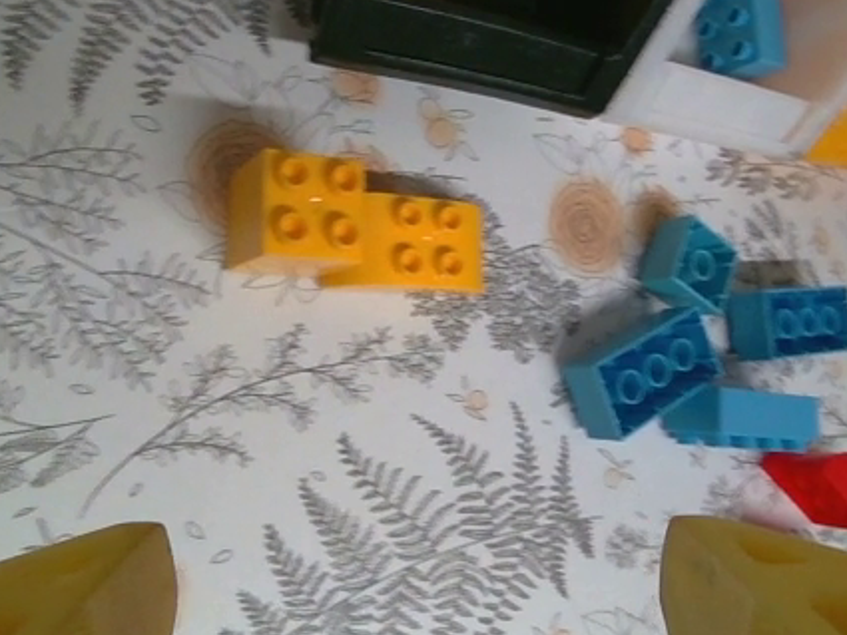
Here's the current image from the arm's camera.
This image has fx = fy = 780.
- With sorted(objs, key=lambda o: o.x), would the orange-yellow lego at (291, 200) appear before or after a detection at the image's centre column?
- before
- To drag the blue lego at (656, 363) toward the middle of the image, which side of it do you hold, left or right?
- left
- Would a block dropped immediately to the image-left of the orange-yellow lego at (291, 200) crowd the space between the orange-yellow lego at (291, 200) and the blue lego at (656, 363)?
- no
